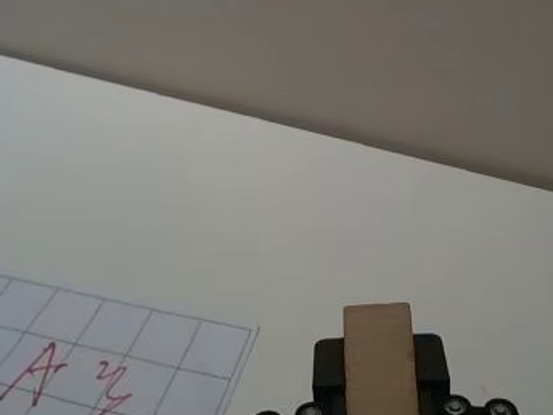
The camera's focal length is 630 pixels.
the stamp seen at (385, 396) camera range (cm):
14.3
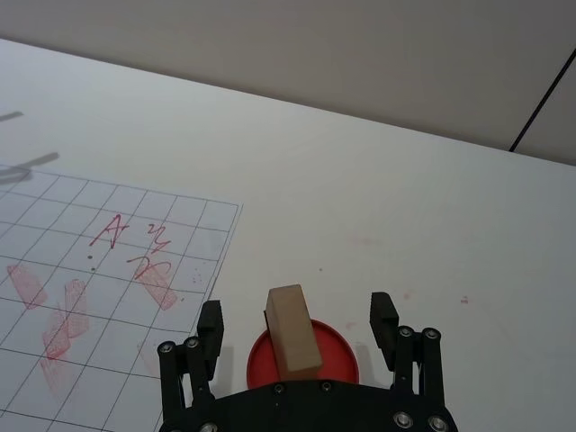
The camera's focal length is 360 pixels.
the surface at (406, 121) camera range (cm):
41.5
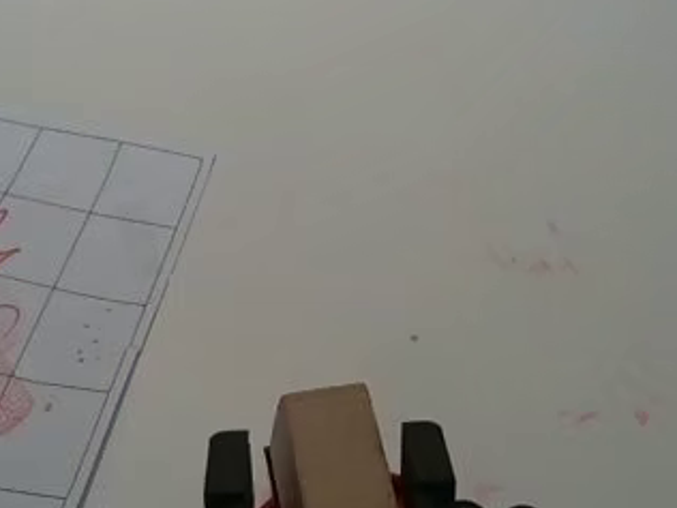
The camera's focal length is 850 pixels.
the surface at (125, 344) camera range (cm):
21.7
